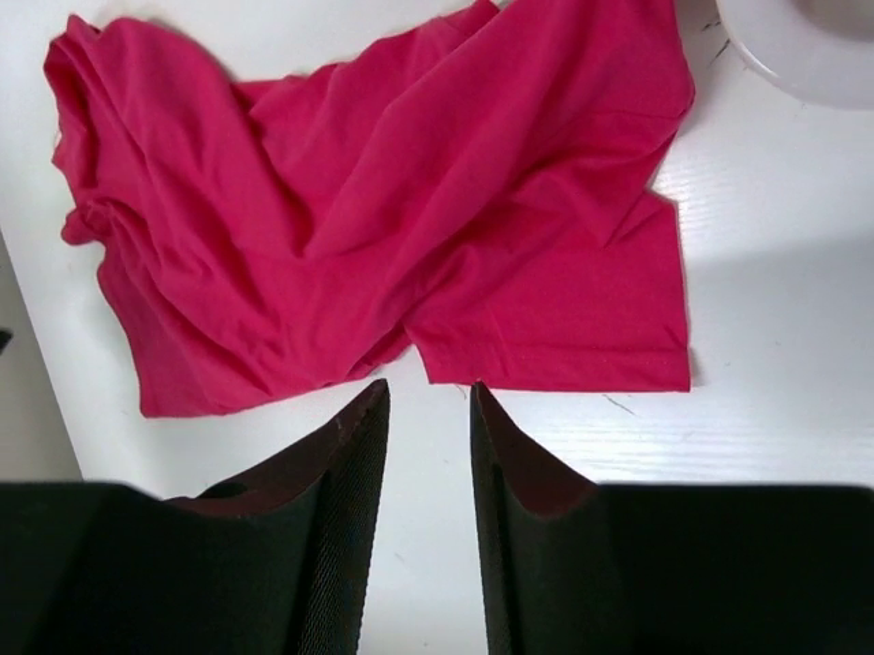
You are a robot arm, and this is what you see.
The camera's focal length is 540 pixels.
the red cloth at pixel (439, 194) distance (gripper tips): 14.0 cm
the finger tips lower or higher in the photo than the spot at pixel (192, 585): higher
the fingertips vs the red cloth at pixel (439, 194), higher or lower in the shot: lower
